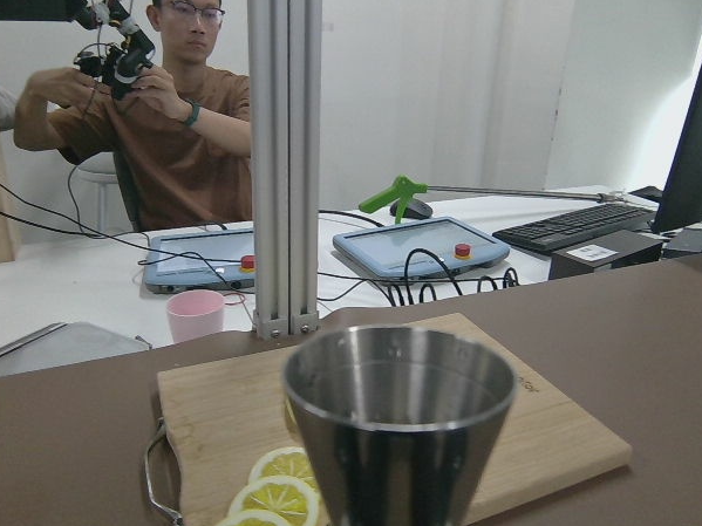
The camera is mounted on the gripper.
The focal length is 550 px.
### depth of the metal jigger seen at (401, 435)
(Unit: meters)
0.145 meters

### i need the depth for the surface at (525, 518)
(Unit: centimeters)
37.7 centimeters

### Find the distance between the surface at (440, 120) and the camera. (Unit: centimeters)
278.4 centimeters

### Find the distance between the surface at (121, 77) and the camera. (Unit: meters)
1.072 meters

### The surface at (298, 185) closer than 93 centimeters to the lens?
yes

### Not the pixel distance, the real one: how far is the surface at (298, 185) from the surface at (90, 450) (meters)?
0.290 meters

